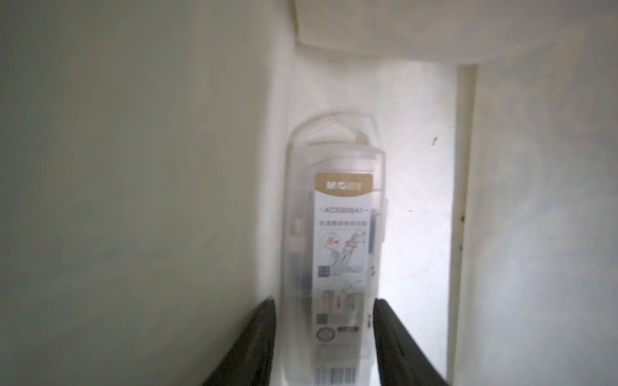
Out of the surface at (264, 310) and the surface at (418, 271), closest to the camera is the surface at (264, 310).
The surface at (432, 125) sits 11.7 cm from the camera.
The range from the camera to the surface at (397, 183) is 11.9 cm.
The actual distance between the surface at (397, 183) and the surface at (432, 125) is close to 3.4 cm.
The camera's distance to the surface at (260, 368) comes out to 7.8 cm.
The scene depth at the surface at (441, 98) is 11.5 cm.
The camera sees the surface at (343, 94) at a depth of 11.2 cm.
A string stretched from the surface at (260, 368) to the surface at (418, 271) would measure 9.6 cm.
